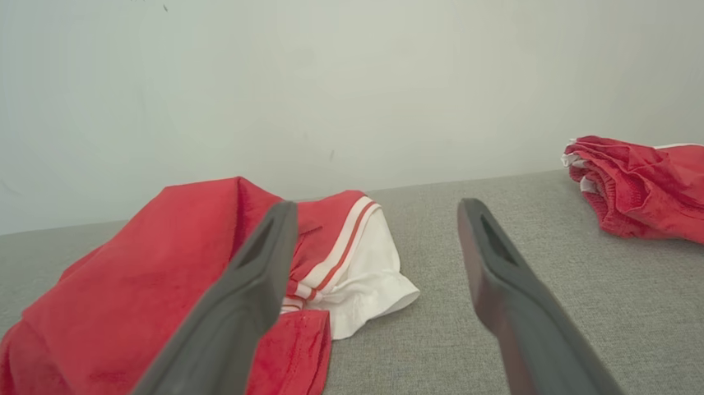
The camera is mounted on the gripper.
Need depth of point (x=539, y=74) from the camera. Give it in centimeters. About 54.2 cm.
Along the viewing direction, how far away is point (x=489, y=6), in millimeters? 520 mm, roughly.
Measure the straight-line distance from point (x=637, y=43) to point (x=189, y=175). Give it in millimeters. It's about 695 mm.
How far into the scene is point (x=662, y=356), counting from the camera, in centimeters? Close to 20.4 cm.
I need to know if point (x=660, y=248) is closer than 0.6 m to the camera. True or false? True
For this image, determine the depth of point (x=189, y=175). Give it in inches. Close to 26.9 in.
